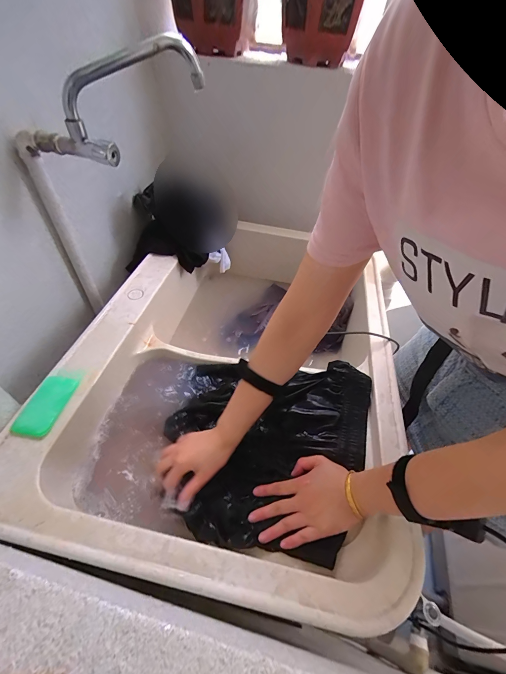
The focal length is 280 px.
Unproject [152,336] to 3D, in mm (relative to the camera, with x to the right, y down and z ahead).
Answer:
(-220, -2, 622)

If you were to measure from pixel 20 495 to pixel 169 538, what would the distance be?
0.202 m

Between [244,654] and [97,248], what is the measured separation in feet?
2.500

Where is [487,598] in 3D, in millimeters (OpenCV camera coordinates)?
(569, 636, 688)

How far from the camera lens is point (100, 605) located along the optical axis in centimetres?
21.1

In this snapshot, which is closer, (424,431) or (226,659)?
(226,659)

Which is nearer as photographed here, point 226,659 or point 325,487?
point 226,659

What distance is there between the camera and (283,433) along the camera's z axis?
499 mm

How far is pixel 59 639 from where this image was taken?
0.197 meters

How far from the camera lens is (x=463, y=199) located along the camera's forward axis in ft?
0.589

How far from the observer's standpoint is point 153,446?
51.5cm

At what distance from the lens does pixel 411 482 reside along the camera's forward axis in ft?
0.950

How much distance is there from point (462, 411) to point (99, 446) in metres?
0.581

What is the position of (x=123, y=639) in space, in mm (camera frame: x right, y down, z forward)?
(-91, 214, 200)

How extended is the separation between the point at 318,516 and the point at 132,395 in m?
0.389

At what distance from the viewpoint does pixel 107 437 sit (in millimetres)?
505

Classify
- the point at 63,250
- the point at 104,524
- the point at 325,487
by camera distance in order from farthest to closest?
the point at 63,250, the point at 325,487, the point at 104,524

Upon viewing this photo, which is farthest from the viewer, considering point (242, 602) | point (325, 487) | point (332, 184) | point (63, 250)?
point (63, 250)

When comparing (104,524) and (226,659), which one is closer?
(226,659)

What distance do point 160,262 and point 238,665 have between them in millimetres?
700

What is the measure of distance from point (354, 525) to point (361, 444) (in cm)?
12.1

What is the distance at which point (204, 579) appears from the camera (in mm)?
325

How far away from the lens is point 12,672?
0.185m
